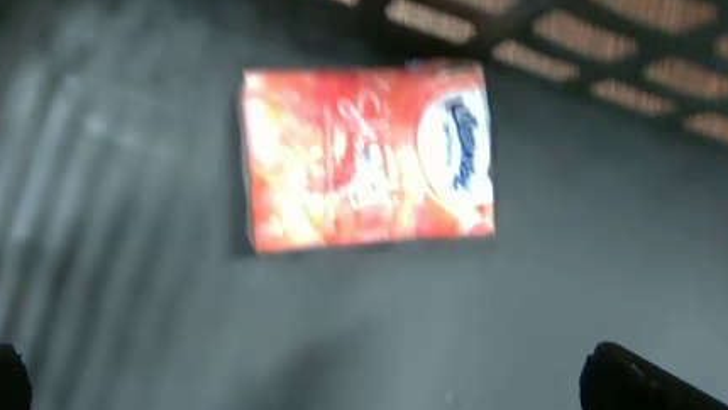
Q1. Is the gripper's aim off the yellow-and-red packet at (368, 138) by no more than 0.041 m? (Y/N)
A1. Y

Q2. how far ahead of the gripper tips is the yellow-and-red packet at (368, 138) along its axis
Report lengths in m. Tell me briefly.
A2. I'd say 0.077 m.

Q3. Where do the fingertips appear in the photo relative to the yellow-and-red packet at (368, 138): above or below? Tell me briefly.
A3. In the photo, the fingertips are below the yellow-and-red packet at (368, 138).

